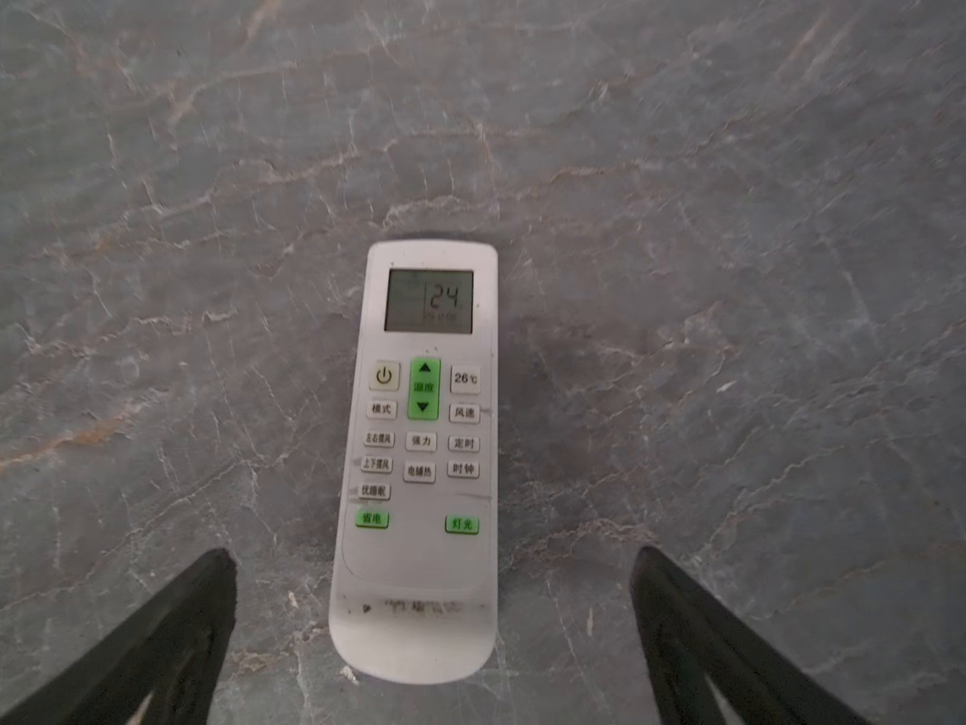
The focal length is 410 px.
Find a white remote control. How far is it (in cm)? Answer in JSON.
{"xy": [416, 557], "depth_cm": 13.9}
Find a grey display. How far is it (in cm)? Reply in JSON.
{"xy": [428, 295], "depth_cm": 16.7}
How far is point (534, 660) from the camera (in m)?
0.141
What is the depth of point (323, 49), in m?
0.232
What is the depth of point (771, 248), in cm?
18.0
